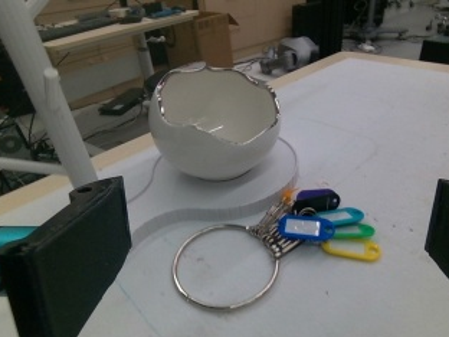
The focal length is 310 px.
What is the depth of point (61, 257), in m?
0.06
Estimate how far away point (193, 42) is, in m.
2.16
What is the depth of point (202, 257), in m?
0.27
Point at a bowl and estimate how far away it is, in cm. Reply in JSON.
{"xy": [213, 108], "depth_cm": 37.1}
